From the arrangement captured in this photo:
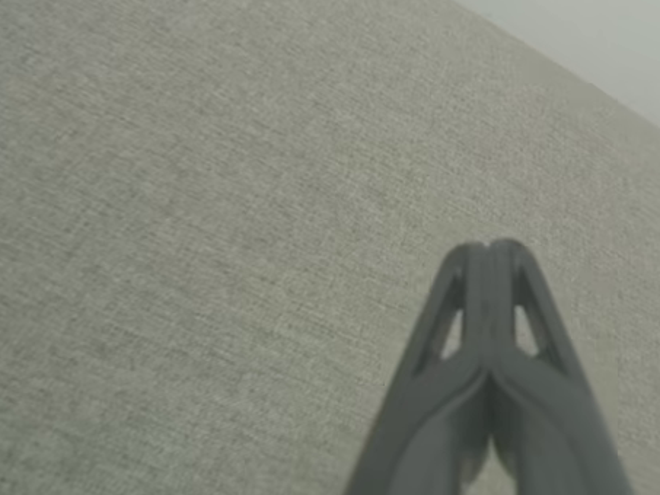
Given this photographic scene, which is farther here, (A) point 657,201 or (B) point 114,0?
(A) point 657,201

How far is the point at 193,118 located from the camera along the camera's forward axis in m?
0.268

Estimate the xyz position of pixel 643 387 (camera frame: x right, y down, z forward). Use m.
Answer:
(0.119, 0.055, 0.260)

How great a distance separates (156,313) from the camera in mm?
215

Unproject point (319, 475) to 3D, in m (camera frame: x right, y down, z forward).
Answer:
(-0.002, 0.061, 0.203)

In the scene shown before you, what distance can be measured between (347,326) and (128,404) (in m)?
0.066

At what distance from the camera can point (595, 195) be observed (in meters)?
0.337

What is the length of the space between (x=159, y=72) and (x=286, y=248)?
0.278ft

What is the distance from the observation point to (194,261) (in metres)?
0.230

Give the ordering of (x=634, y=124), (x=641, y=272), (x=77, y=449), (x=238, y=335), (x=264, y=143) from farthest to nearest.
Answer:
(x=634, y=124)
(x=641, y=272)
(x=264, y=143)
(x=238, y=335)
(x=77, y=449)

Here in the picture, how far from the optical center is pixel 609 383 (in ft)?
0.833

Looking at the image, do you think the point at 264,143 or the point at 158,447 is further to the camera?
the point at 264,143

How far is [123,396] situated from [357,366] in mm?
65

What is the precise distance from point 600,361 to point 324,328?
0.357 ft

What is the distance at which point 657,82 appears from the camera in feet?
1.962

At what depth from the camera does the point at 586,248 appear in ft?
0.994

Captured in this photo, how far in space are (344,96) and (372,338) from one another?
120mm

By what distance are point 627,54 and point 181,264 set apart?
505 mm

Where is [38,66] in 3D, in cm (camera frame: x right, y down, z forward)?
(-9.2, -5.9, 25.8)

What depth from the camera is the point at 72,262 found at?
0.217m

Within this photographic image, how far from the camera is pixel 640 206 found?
348 millimetres

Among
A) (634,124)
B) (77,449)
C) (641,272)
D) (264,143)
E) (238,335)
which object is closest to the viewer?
(77,449)

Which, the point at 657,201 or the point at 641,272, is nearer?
the point at 641,272
